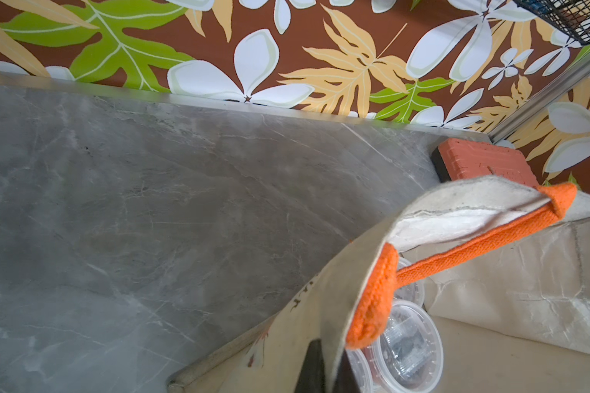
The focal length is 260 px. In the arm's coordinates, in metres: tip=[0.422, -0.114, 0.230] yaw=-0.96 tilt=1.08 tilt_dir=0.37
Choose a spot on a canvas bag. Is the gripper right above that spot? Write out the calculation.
Canvas bag: at (562, 362)
Going straight down, the gripper lands at: (239, 374)
Gap right in the image ≈ 0.268 m
Gap up in the image ≈ 0.008 m
Image right, in the arm's axes = (cos(yaw), sin(yaw)) = (cos(-0.96), sin(-0.96)) = (0.574, -0.819)
Image up, in the arm's axes = (-sin(yaw), cos(yaw)) = (0.819, 0.574)
Move = gap right · image right + gap up · image up = 0.268 · (0.574, -0.819) + 0.008 · (0.819, 0.574) = (0.160, -0.215) m
Target = tip + move = (0.422, -0.114) + (0.160, -0.215) = (0.582, -0.329) m
Distance to move = √(0.160² + (-0.215)²) = 0.268 m
Lined up (within 0.02 m)? 0.268 ≥ 0.02, so no
